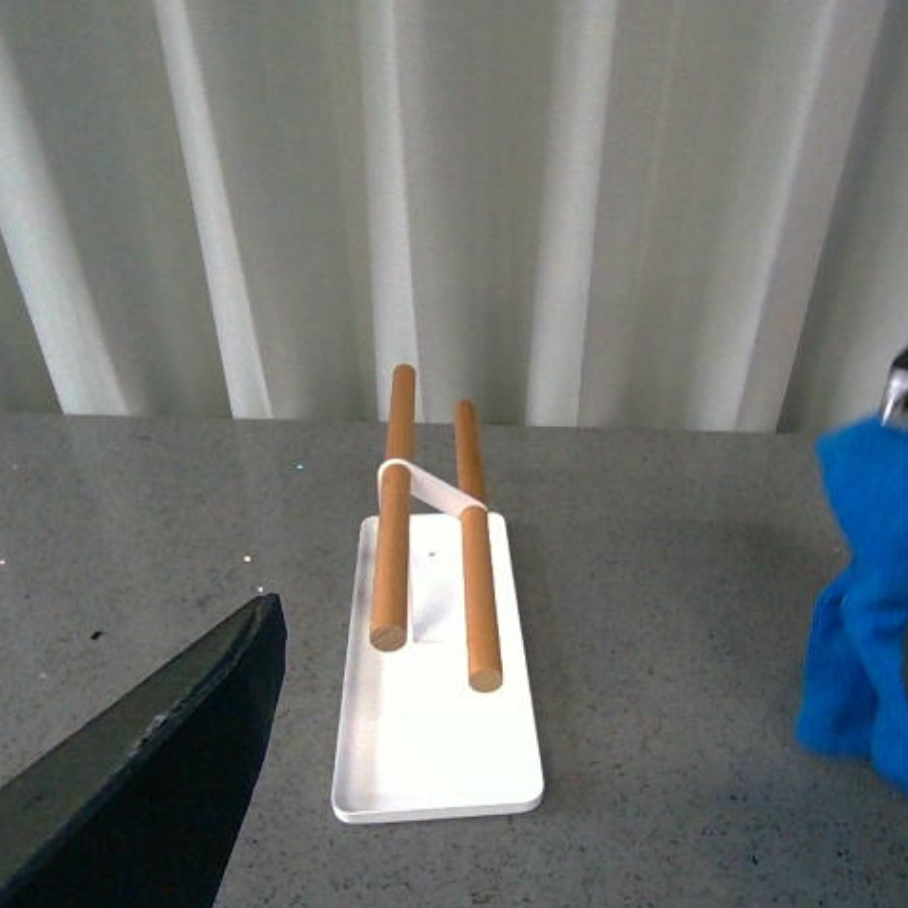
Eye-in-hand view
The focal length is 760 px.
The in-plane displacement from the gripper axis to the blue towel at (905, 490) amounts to 14.4 cm right and 8.7 cm down.
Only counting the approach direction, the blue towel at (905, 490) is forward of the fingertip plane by 17.6 cm.
